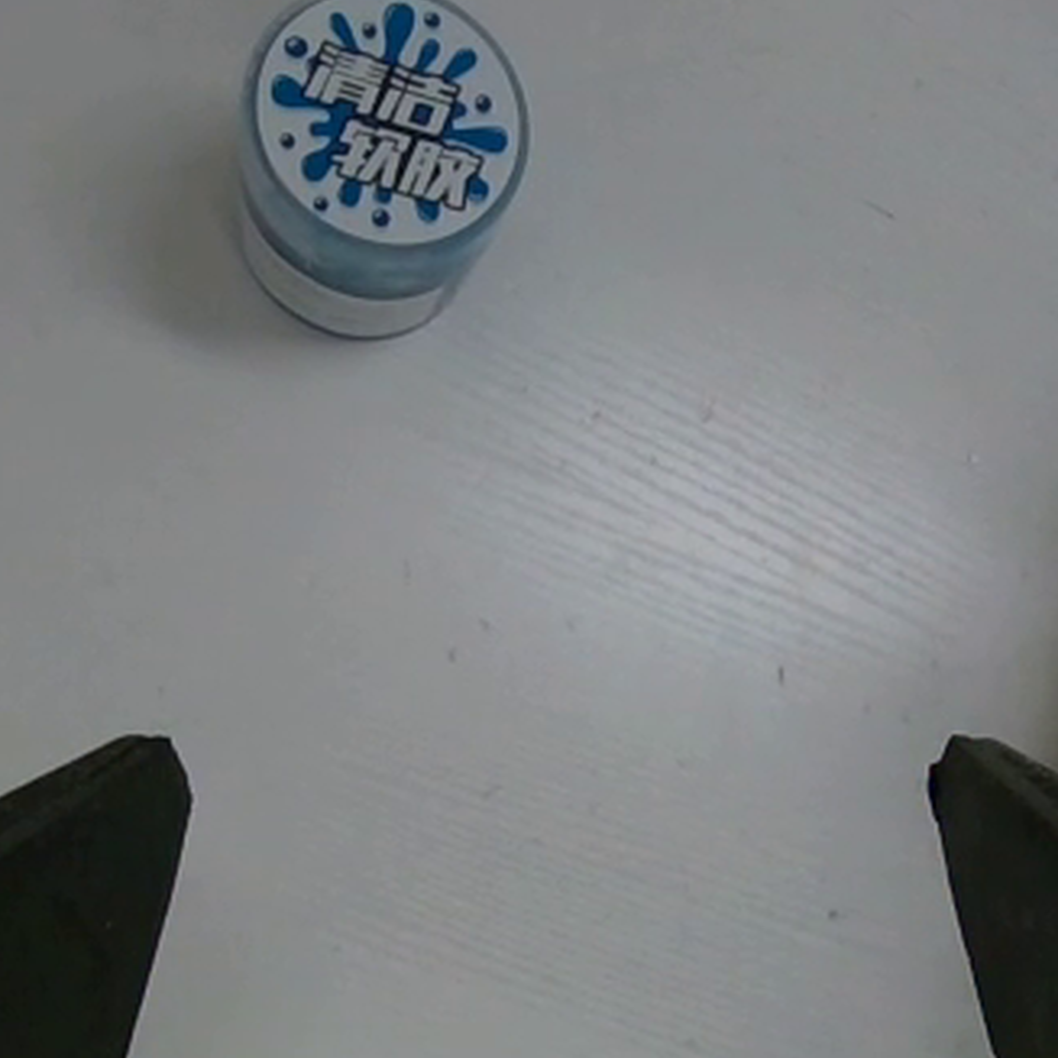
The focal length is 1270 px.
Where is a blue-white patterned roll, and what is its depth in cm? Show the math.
Location: (386, 105)
Edge pixels: (241, 158), (525, 158)
Span in pixels = 525 - 241 = 284 px
Actual span ≈ 6.3 cm
Depth = focal length × actual span / span in pixels = 1270 × 6.3 / 284 = 28.2 cm
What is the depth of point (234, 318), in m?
0.336
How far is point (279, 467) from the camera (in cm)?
33.8
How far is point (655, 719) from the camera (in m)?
0.364
